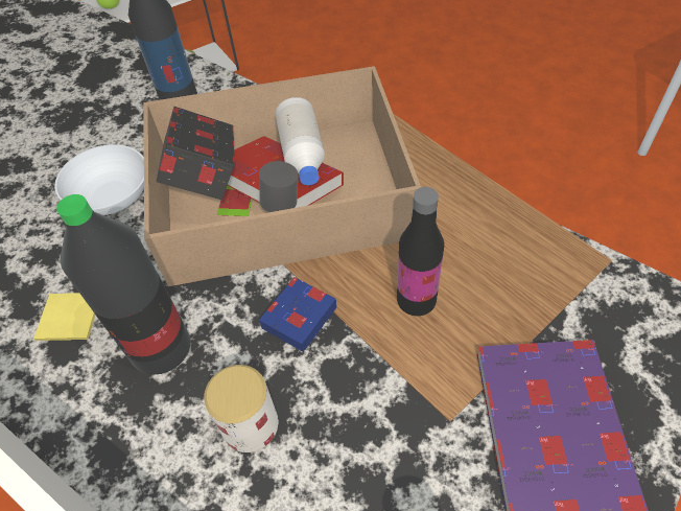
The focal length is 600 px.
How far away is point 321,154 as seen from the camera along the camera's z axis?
3.146 ft

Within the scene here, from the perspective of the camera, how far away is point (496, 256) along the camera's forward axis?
37.01 inches

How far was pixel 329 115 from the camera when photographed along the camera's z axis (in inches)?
43.69

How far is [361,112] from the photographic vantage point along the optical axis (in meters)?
1.12

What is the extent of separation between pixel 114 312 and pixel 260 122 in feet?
1.64

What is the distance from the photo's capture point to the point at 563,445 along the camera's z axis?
2.410 ft

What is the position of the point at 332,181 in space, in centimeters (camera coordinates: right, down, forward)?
(-1.3, -12.2, 98.6)

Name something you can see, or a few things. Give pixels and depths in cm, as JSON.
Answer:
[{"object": "cylinder", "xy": [278, 186], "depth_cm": 86.3}, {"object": "bowl", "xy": [103, 178], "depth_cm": 108.3}, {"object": "can", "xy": [241, 408], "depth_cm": 70.0}, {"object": "box", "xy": [298, 314], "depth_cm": 86.6}]

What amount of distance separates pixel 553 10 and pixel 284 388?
7.228 feet

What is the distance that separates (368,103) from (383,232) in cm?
29.6

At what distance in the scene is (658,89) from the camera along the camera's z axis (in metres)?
2.10

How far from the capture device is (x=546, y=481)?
2.332ft

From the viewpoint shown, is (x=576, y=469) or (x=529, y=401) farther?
(x=529, y=401)

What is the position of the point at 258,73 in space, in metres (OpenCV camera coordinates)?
(-0.309, -0.686, 2.268)

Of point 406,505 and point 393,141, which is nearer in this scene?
point 406,505

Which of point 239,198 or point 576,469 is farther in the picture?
point 239,198

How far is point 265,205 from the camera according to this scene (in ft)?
2.94

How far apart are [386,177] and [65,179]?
55.3 centimetres
